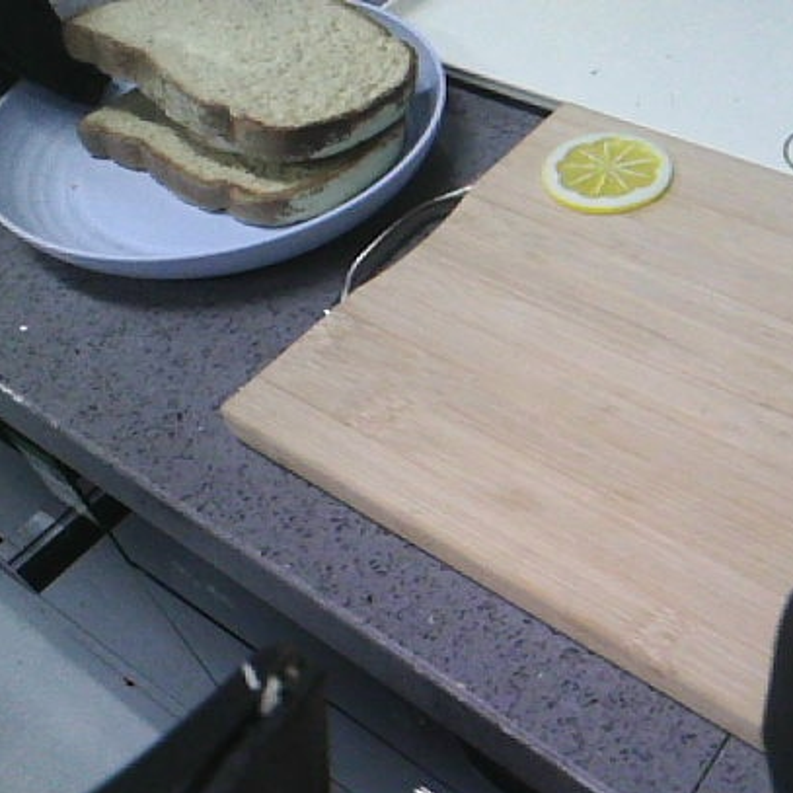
Give the two-axis move, ignoring depth, that centers the gripper on the yellow lemon. In centimeters, please.
3.1 cm right, 3.3 cm up

closest to fingertips? the bread located at (x=267, y=78) / the cutting board located at (x=731, y=394)
The cutting board

How far ahead of your fingertips is the yellow lemon, counting only the way the gripper faces? In centimeters, please.
Around 35.2 cm

